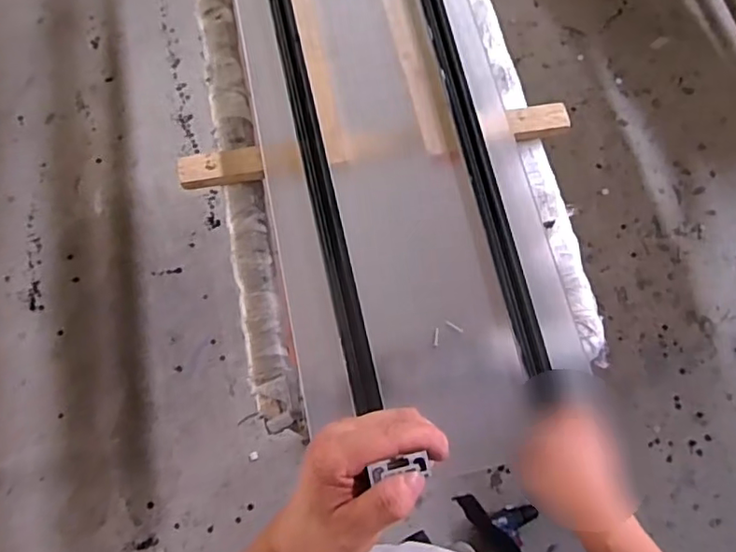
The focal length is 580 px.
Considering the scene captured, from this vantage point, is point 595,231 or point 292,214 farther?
point 595,231

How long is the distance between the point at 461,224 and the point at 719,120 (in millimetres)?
1533

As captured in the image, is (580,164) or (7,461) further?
(580,164)

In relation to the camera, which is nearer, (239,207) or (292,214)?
(292,214)

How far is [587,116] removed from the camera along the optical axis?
6.314 ft

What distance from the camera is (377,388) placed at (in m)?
0.76

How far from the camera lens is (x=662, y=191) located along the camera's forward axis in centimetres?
183.2

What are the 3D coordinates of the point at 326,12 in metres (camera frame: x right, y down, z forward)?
(-0.069, -0.443, 0.978)

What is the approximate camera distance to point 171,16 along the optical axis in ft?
6.82

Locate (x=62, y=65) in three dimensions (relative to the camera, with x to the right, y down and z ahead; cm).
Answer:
(-104.7, -72.2, 203.3)

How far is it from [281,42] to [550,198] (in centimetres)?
50.3

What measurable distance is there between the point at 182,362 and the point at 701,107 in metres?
1.85

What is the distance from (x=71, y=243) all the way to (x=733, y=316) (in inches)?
79.15

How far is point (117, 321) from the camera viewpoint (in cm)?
171.5

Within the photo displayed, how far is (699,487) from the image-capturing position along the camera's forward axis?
1.53 m

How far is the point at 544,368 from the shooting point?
76.2cm

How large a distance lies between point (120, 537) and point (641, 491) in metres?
1.37

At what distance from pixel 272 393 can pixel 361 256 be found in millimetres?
233

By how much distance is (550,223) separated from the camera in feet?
3.00

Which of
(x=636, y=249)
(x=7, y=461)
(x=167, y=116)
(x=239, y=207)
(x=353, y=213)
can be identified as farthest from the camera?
(x=167, y=116)

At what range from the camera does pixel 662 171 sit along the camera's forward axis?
1.87 meters

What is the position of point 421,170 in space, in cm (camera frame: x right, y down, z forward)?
(8.2, -16.0, 87.6)

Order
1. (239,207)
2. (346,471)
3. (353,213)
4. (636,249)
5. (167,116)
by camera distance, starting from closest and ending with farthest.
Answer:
(346,471), (353,213), (239,207), (636,249), (167,116)
